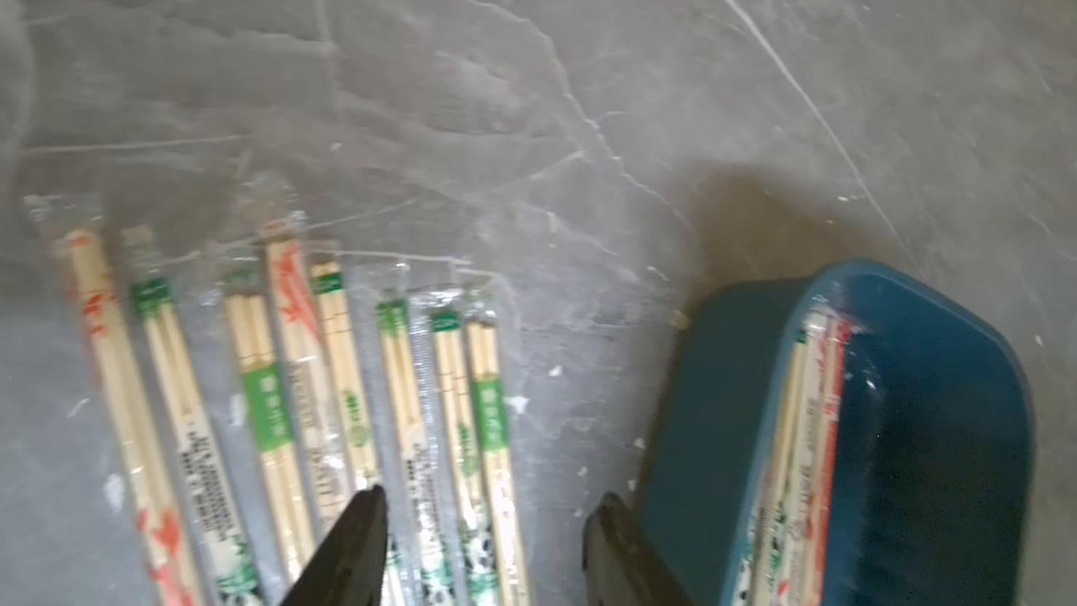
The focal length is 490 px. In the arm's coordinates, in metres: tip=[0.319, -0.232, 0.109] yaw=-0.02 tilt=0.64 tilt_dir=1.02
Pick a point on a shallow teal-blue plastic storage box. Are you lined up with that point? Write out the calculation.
Shallow teal-blue plastic storage box: at (934, 454)
Where the gripper would land if lowered straight down: (385, 404)
Offset right in the image ≈ 0.267 m
Offset up in the image ≈ -0.039 m
Image right, in the arm's axes = (cos(yaw), sin(yaw)) = (cos(-0.02), sin(-0.02)) = (1.000, -0.020)
Image up, in the arm's axes = (-sin(yaw), cos(yaw)) = (0.020, 1.000)
Move = offset right · image right + offset up · image up = 0.267 · (1.000, -0.020) + (-0.039) · (0.020, 1.000) = (0.266, -0.044) m
Goal = tip + move = (0.319, -0.232) + (0.266, -0.044) = (0.585, -0.276) m
Distance to move = √(0.266² + (-0.044)²) = 0.270 m
Lined up (within 0.02 m)? 0.270 ≥ 0.02, so no
